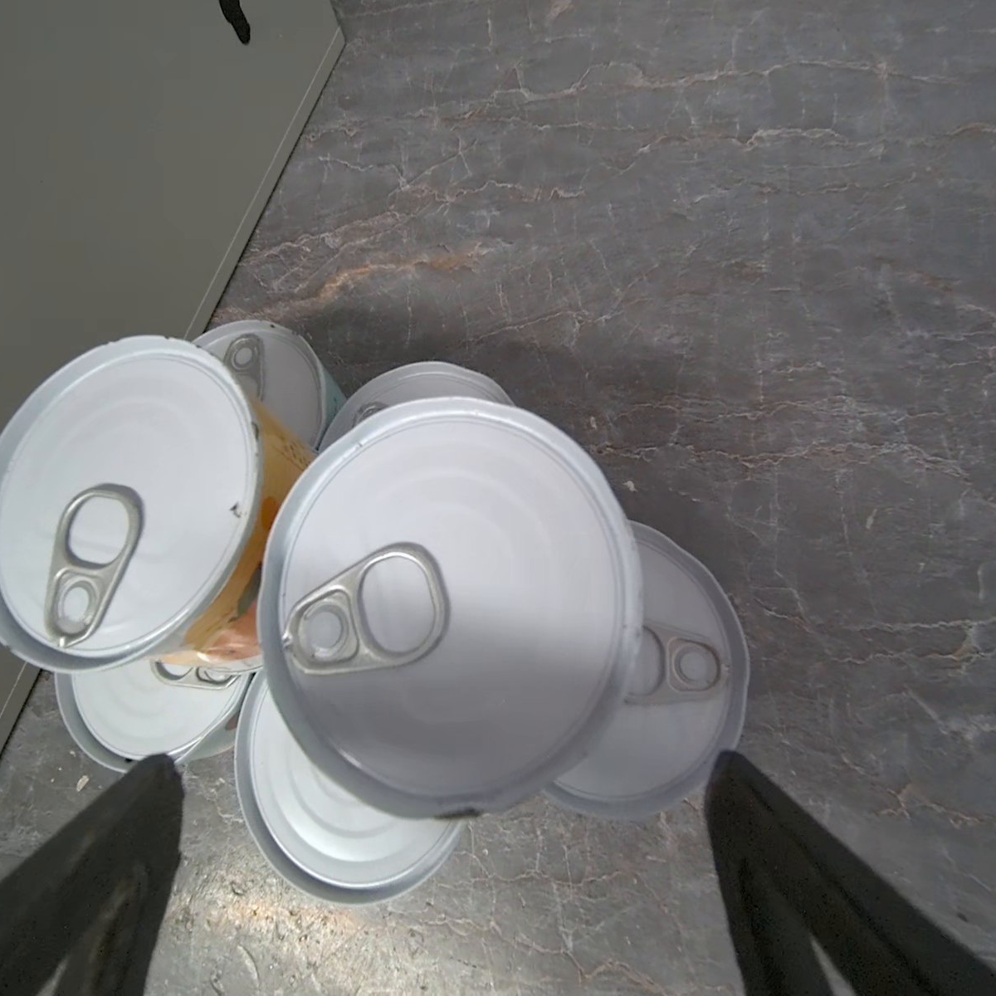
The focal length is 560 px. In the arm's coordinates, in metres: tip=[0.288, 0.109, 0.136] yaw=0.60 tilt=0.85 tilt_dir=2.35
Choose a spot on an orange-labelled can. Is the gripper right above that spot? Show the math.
Orange-labelled can: pixel (115, 516)
Spot straight below the gripper: (441, 789)
Gap right in the picture ~ -0.076 m
Gap up in the picture ~ 0.051 m
Picture right, in the arm's axes = (cos(yaw), sin(yaw)) = (cos(0.60), sin(0.60)) = (0.825, 0.565)
Picture up, in the arm's axes = (-sin(yaw), cos(yaw)) = (-0.565, 0.825)
Move = gap right * picture right + gap up * picture up = -0.076 * (0.825, 0.565) + 0.051 * (-0.565, 0.825) = (-0.092, -0.001) m
Goal = tip + move = (0.288, 0.109) + (-0.092, -0.001) = (0.196, 0.108) m
Distance to move = sqrt((-0.092)**2 + (-0.001)**2) = 0.092 m
Lined up (within 0.02 m)? 0.092 >= 0.02, so no
